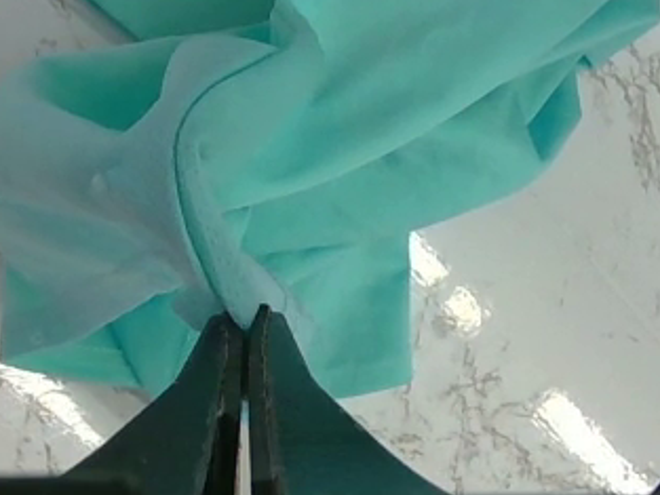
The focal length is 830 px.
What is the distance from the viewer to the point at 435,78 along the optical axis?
0.31 metres

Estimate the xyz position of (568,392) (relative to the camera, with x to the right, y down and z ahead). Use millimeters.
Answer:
(124, 76, 447)

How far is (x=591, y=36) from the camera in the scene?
1.209ft

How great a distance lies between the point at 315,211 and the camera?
332 mm

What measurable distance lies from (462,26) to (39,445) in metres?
0.25

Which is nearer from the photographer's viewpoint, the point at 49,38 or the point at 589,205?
the point at 49,38

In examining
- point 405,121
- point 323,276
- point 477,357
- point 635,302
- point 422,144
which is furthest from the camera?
point 635,302

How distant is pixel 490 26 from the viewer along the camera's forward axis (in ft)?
1.05

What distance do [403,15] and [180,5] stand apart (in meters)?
0.10

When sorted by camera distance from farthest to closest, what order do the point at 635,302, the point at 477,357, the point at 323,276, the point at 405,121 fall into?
the point at 635,302
the point at 477,357
the point at 323,276
the point at 405,121

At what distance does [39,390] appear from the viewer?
13.62 inches

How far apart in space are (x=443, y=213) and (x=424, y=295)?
0.07 metres

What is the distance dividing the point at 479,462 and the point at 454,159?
173 millimetres

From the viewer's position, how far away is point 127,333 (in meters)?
0.33

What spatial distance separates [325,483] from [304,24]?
24.7cm

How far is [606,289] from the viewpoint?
1.464 ft

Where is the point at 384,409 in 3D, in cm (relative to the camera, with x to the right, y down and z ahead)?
(2.6, 7.9, 40.8)

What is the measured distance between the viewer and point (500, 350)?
1.404ft

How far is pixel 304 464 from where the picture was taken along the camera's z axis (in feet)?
0.27

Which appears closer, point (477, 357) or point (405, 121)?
point (405, 121)

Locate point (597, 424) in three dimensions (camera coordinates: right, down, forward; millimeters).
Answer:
(142, 94, 457)

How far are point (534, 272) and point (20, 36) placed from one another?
0.27 meters

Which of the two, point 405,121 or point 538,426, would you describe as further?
point 538,426
